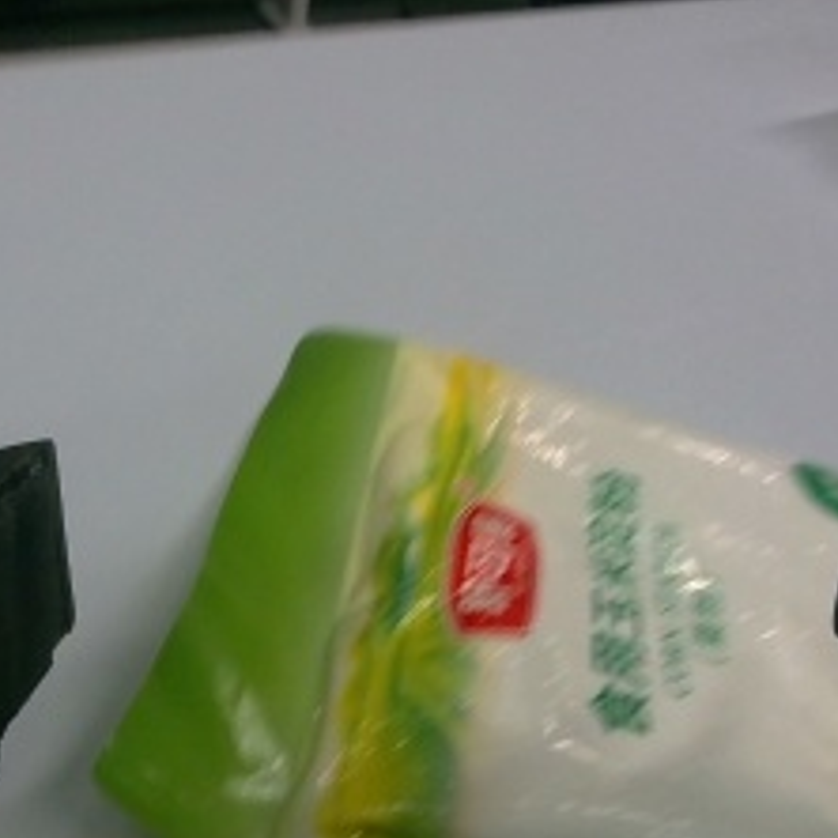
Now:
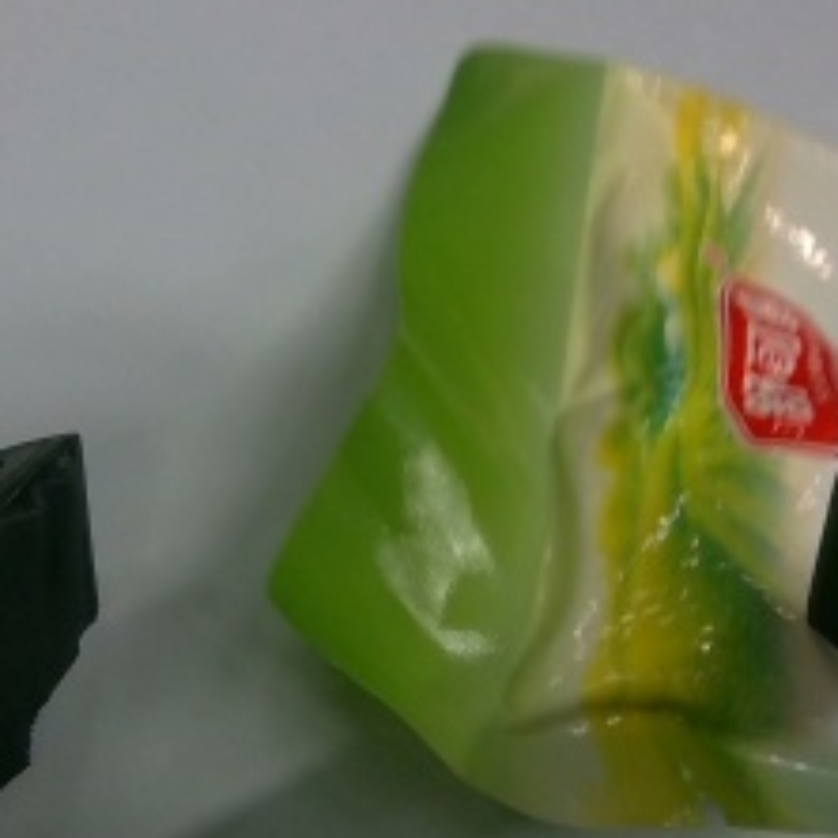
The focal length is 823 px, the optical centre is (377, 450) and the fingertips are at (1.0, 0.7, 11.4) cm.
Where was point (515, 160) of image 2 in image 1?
[322, 425]
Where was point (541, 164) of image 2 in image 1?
[340, 427]
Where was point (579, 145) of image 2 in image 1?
[372, 409]
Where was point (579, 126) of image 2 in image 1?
[374, 393]
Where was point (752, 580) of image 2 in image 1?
[445, 736]
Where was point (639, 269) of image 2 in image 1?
[397, 506]
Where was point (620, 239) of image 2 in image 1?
[390, 483]
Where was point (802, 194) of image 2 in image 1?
[545, 429]
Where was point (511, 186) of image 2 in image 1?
[315, 447]
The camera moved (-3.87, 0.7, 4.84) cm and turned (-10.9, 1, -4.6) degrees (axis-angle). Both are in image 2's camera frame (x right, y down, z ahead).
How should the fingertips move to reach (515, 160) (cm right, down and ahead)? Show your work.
Same point in image 1: (322, 425)
Lens distortion: small
Corrected for the turn = (322, 425) rotated by (10.9, -1, 4.6) degrees = (315, 260)
Parallax in x = 315 - 515 = -200 px
Pixels from centre = 315 - 377 = -62 px
Depth = (focal length * move right - pixels from centre * move ahead) / parallax = (823 * (-3.87) - (-62) * 4.84) / (-200) = (-3185.01 - (-300.08)) / (-200) = -2884.93 / (-200) = 14.4 cm
Right of the camera = (x - centre x) * depth / focal length = (515 - 377) * 14.4 / 823 = 2.4 cm
Down from the camera = (y - centre y) * depth / focal length = (160 - 450) * 14.4 / 823 = -5.1 cm
Offset = (right, down, depth) - fingertips = (2.4, -5.1, 14.4) - (1.0, 0.7, 11.4) = (1.4, -5.8, 3.0) cm
Between the fingers? no
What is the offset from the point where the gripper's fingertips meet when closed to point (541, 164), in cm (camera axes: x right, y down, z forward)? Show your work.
Same point in image 1: (340, 427)
Lens distortion: small
Corrected for the turn = (340, 427) rotated by (10.9, -1, 4.6) degrees = (333, 264)
Parallax in x = 333 - 541 = -208 px
Pixels from centre = 333 - 377 = -44 px
Depth = (focal length * move right - pixels from centre * move ahead) / parallax = (823 * (-3.87) - (-44) * 4.84) / (-208) = (-3185.01 - (-212.96)) / (-208) = -2972.05 / (-208) = 14.3 cm
Right of the camera = (x - centre x) * depth / focal length = (541 - 377) * 14.3 / 823 = 2.8 cm
Down from the camera = (y - centre y) * depth / focal length = (164 - 450) * 14.3 / 823 = -5.0 cm
Offset = (right, down, depth) - fingertips = (2.8, -5.0, 14.3) - (1.0, 0.7, 11.4) = (1.8, -5.7, 2.9) cm
Between the fingers? no
